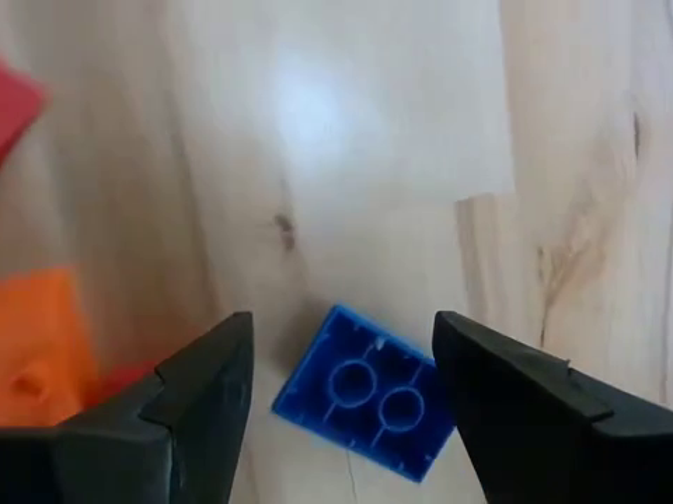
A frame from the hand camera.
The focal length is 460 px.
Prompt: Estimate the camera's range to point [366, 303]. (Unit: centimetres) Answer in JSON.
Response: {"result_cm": 13.7}

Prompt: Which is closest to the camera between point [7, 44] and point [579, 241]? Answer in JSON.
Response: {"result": "point [7, 44]"}

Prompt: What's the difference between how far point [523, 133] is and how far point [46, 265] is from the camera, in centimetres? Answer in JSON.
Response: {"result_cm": 2.7}

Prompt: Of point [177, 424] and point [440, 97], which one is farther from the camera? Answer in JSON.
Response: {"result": "point [440, 97]"}

